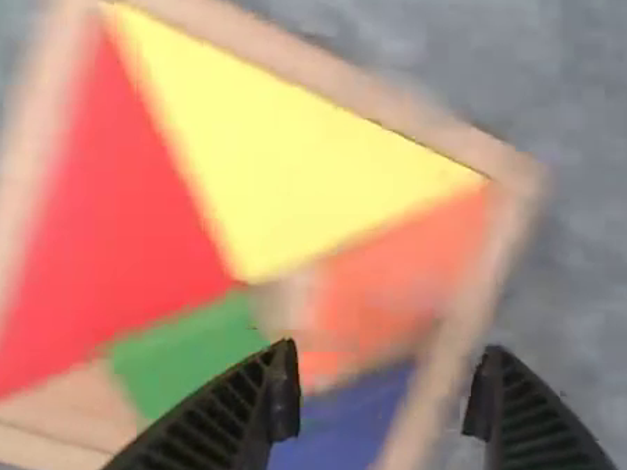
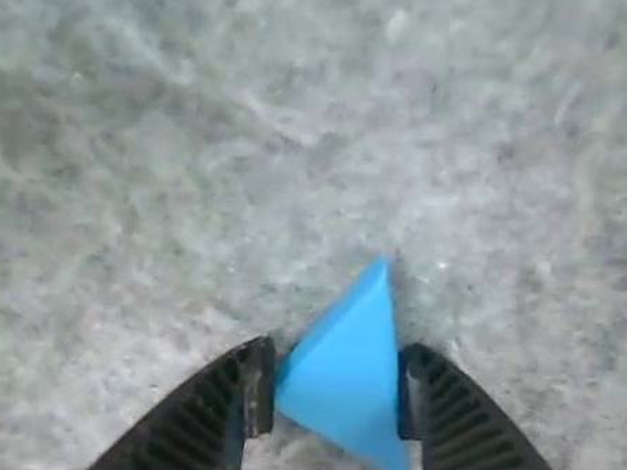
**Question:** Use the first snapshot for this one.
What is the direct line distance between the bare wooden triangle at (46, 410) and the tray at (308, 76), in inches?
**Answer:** 4.2 in.

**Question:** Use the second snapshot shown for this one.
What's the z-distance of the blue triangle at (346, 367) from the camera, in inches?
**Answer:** 4.5 in.

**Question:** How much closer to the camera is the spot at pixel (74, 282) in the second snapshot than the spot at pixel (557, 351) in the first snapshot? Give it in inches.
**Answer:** 2.7 in.

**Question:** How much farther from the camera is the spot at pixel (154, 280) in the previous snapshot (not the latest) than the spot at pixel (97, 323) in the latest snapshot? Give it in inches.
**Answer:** 1.6 in.

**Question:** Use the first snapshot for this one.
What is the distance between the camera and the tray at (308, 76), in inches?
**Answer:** 6.2 in.

